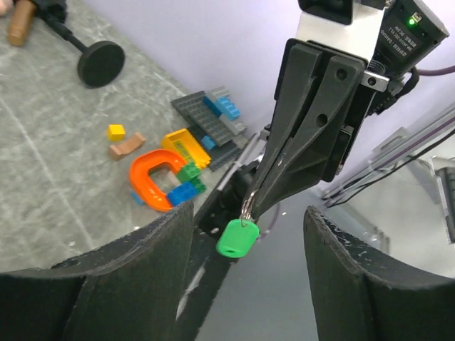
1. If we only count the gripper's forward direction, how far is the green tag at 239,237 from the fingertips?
19 mm.
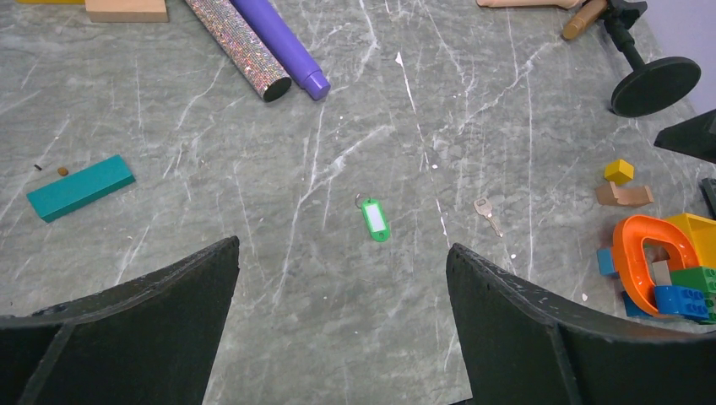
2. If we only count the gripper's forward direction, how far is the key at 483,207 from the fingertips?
202 mm.
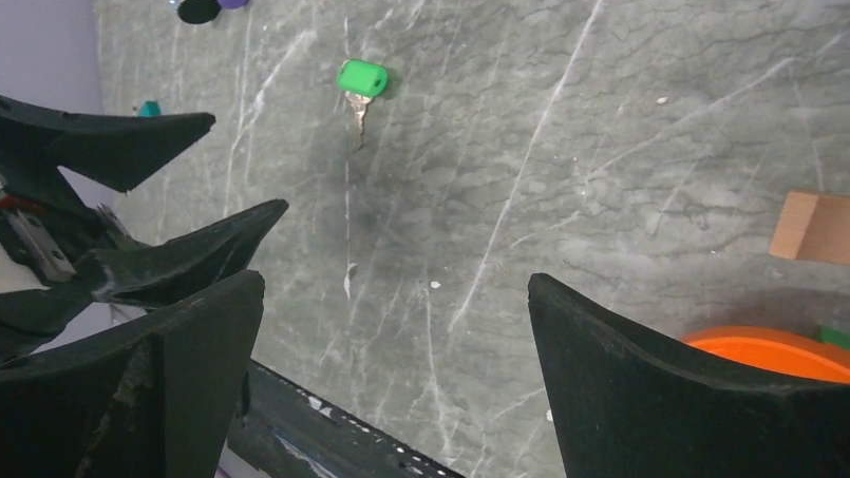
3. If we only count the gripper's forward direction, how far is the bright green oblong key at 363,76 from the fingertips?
193 mm.
